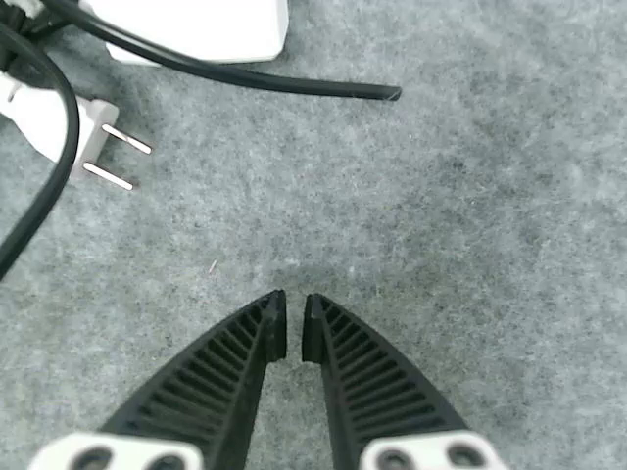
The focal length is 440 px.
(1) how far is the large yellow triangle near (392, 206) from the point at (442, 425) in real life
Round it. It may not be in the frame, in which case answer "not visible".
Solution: not visible
